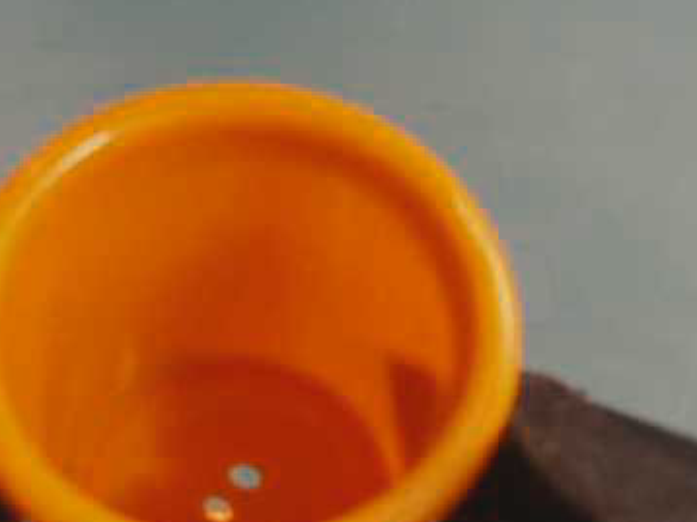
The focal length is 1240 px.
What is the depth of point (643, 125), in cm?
28.2
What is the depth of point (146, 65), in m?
0.290
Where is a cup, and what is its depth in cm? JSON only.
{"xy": [228, 334], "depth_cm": 15.6}
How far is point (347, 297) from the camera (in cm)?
14.4
